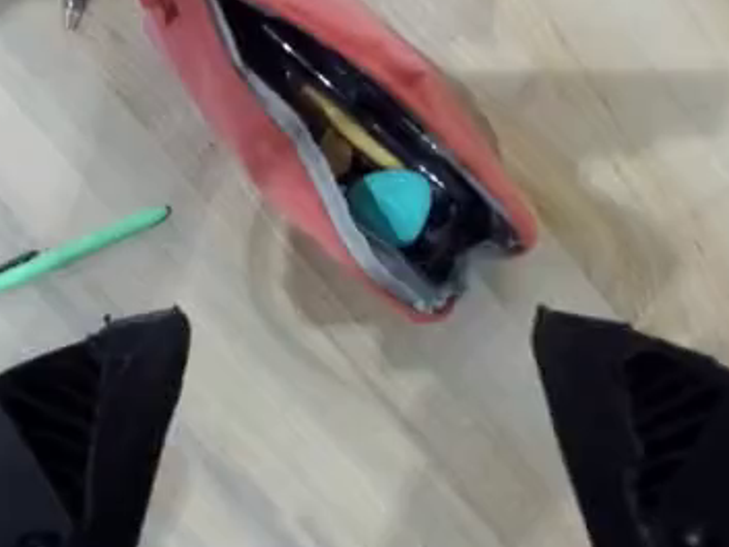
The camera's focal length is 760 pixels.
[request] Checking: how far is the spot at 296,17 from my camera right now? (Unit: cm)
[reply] 30.8 cm
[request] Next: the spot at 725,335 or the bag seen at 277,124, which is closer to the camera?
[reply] the bag seen at 277,124
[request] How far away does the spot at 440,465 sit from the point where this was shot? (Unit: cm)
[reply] 44.9 cm
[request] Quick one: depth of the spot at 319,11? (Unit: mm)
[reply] 310 mm
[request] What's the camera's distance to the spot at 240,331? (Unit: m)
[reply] 0.437 m
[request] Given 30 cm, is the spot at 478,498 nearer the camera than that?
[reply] no
